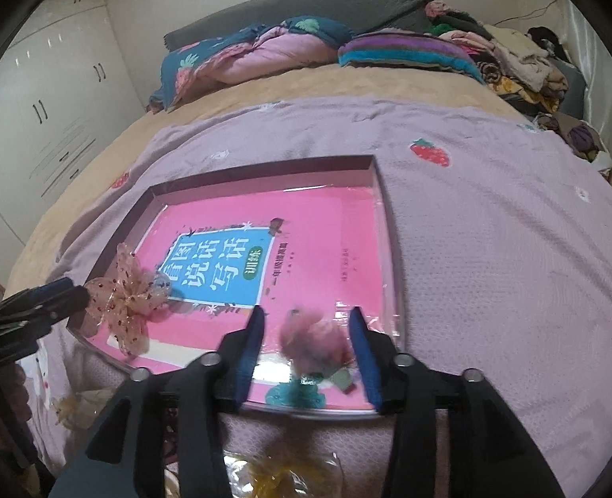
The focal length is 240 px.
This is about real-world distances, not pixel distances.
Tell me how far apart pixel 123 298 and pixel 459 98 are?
2.500ft

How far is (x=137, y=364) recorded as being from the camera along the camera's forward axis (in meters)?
0.16

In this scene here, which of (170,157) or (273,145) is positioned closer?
(273,145)

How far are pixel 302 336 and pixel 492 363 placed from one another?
131 mm

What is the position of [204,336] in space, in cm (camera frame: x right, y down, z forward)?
(-8.0, 6.9, 17.0)

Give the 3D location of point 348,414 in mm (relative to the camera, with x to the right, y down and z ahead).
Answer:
(20, 78, 95)

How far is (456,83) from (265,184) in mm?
772

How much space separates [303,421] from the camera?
0.402 ft

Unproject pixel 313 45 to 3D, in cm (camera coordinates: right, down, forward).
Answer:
(3.5, -92.5, 82.3)

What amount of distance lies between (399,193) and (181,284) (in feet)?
0.76

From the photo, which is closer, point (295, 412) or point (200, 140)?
point (295, 412)

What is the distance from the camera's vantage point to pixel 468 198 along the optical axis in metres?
0.21

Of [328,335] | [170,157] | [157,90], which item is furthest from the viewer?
[157,90]

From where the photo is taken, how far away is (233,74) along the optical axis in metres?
0.89

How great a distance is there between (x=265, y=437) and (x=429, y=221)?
215mm

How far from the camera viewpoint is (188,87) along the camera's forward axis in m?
0.91

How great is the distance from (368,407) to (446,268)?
118 mm

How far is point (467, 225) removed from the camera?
0.19 meters

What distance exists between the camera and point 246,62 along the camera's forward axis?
0.85m

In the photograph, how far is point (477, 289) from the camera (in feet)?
0.49

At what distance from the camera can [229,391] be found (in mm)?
65

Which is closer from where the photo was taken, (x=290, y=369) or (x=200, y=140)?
(x=290, y=369)

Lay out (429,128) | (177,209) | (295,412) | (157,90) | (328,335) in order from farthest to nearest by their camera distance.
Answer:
(157,90)
(429,128)
(177,209)
(328,335)
(295,412)
